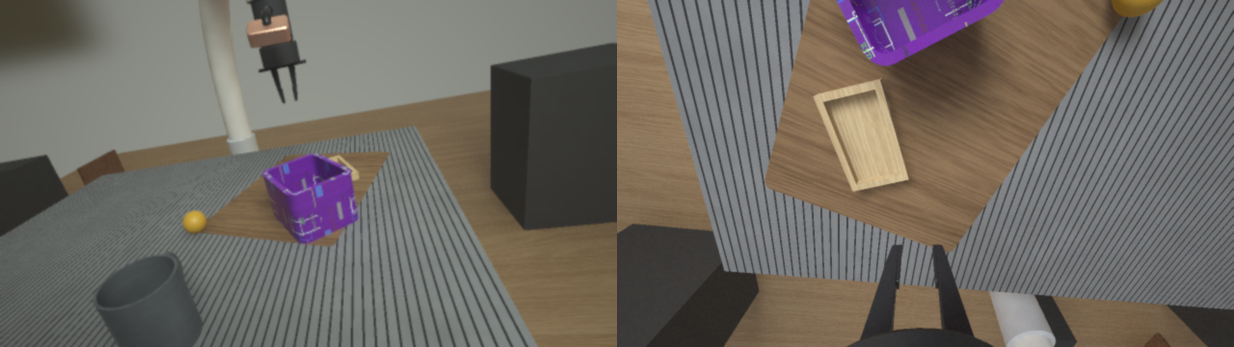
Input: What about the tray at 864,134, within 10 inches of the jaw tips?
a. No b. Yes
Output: b
